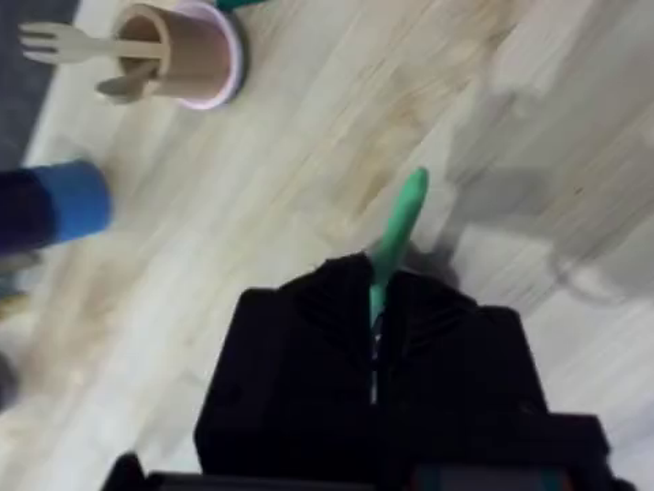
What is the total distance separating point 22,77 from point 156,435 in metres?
1.31

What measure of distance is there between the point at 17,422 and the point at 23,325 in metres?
0.19

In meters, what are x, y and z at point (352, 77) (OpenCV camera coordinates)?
(0.018, -0.118, 0.346)

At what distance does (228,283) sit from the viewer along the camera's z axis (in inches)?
18.36

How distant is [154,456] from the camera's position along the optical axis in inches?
24.38

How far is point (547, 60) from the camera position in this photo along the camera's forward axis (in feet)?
0.93

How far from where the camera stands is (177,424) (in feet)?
1.89

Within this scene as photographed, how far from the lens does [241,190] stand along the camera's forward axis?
423mm

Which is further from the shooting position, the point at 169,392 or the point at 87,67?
the point at 169,392

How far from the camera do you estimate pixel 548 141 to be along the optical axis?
0.30 m

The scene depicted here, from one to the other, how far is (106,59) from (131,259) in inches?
7.45

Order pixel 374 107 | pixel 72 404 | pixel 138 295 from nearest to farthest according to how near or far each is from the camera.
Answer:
pixel 374 107 → pixel 138 295 → pixel 72 404

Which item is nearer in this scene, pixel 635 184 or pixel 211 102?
pixel 635 184

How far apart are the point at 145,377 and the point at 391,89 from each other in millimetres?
425

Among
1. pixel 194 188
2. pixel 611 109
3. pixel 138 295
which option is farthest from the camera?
pixel 138 295

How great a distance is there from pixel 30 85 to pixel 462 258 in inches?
62.26

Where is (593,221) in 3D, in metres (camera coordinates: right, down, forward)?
(0.168, -0.015, 0.299)

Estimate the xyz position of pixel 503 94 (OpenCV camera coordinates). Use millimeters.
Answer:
(110, -94, 302)

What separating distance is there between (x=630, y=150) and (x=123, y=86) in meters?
0.32

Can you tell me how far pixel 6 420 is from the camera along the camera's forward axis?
0.76 m

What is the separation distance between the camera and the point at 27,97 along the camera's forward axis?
5.044 feet

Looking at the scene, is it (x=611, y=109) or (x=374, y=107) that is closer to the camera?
(x=611, y=109)

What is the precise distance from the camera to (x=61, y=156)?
1.695ft
